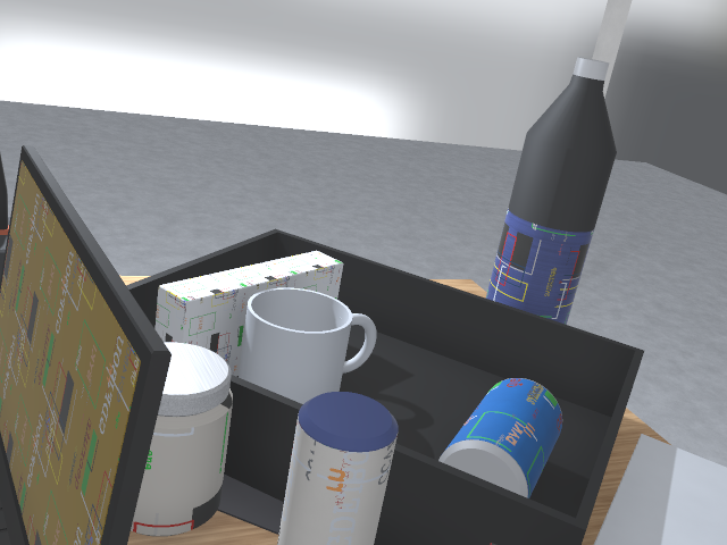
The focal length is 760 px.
The bottle at pixel x=557, y=199: how much farther than the mug at pixel x=299, y=352?
[A] 0.401 m
[B] 0.220 m
[C] 0.730 m
[D] 0.121 m
Answer: D
please estimate depth for the can at pixel x=508, y=436
[A] 2.429 m
[B] 0.874 m
[C] 1.457 m
[D] 0.524 m
Answer: D
how far away is the point at x=322, y=317 from the camera in this shot
[A] 0.345 m
[B] 0.178 m
[C] 0.667 m
[D] 1.290 m
Answer: C
is the point at x=460, y=432 nearer to camera compared to the point at x=581, y=181
[A] No
[B] Yes
Answer: B
Which is closer to the camera if you compare the point at x=148, y=437 and the point at x=404, y=461?
[A] the point at x=404, y=461
[B] the point at x=148, y=437
Answer: B
Tell me how far into the scene the point at x=545, y=491 sits, measured from the camera.
[A] 0.412 m
[B] 0.584 m
[C] 0.828 m
Answer: B
What is the depth value of the point at x=184, y=483?
[A] 0.793 m
[B] 0.154 m
[C] 0.266 m
[D] 0.459 m
Answer: D
